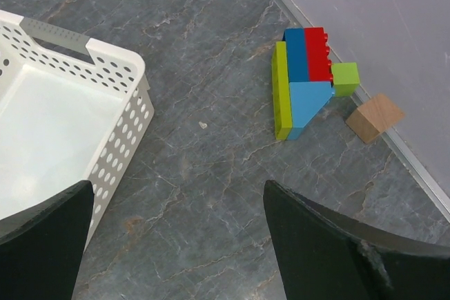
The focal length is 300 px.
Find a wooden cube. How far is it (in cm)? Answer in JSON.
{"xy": [375, 117], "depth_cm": 26.9}
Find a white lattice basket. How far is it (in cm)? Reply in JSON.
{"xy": [91, 52], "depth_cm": 27.0}
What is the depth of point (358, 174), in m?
0.280
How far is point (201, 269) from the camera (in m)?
0.271
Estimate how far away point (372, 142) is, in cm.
28.9
